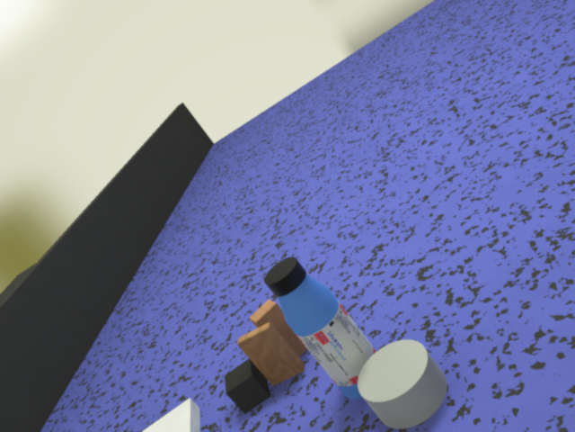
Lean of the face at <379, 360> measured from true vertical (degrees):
90
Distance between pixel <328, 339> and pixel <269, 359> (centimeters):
11.2
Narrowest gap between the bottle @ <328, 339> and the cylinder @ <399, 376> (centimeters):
0.6
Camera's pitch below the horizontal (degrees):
19
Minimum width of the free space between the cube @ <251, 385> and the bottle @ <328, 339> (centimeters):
8.2
